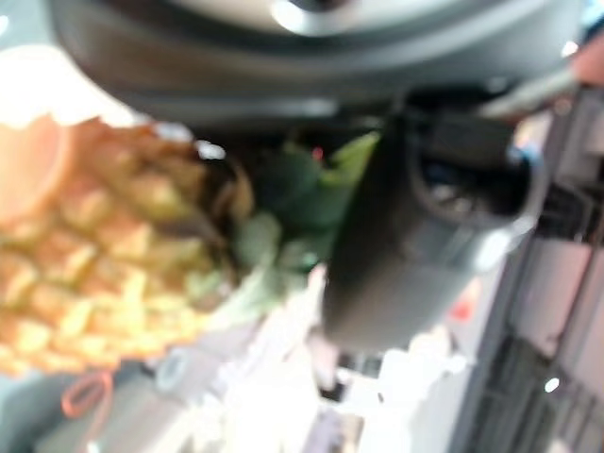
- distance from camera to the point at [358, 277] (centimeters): 7.1
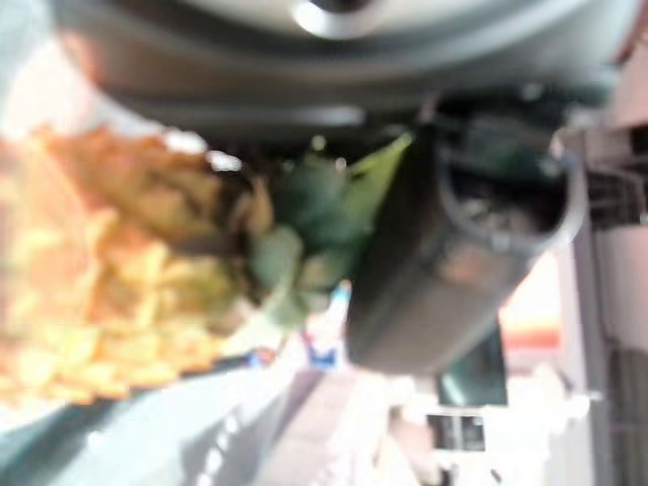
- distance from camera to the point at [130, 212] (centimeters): 8.5
